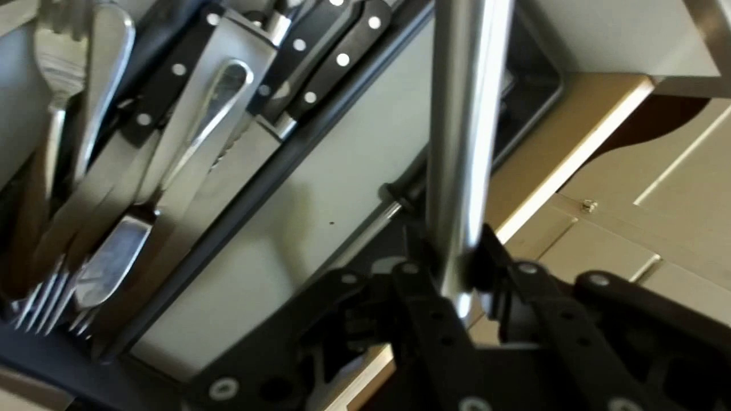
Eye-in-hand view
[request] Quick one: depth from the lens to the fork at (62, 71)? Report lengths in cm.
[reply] Around 25.9 cm.
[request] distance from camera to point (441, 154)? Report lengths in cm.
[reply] Around 13.4 cm.
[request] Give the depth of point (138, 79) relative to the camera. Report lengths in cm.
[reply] About 26.9 cm from the camera.
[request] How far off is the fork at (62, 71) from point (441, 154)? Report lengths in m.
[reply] The distance is about 0.254 m.
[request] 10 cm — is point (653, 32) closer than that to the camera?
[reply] no
